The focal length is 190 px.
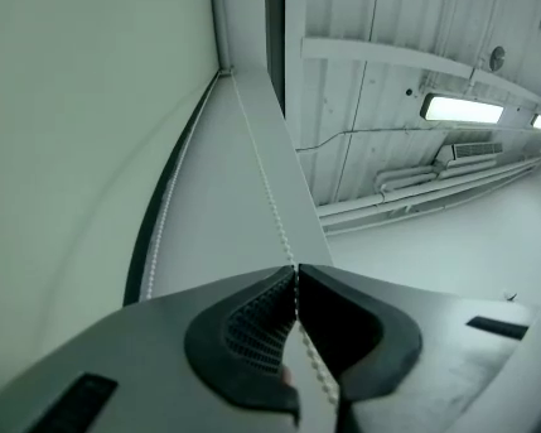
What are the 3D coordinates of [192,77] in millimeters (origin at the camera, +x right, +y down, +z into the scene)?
(-197, -314, 362)

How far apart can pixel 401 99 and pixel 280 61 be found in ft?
3.420

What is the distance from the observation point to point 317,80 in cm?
98.9

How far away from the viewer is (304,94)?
3.496ft

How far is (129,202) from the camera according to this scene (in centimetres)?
19.1

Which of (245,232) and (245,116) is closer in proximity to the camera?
(245,232)

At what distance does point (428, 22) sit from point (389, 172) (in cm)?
146.4

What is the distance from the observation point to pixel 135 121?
7.52 inches

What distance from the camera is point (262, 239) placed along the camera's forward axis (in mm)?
240

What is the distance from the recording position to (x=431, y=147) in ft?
5.112

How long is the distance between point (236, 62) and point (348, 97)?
0.868 metres

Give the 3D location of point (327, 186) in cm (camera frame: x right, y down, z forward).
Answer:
(58.3, -30.2, 188.0)

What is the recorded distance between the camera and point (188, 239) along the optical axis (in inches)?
9.67

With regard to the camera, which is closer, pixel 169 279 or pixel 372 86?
pixel 169 279

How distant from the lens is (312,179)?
69.64 inches

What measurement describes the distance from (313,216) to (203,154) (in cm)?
23.9

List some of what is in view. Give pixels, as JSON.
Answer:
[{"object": "chain", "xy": [260, 167]}]

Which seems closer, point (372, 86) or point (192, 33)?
point (192, 33)
